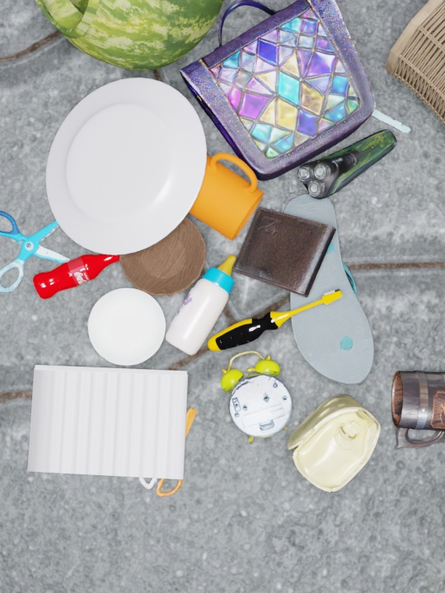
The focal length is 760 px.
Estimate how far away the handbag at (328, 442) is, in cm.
96.2
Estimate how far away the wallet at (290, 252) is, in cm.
100.3
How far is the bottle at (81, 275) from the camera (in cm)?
102.7
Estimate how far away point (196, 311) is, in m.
0.99
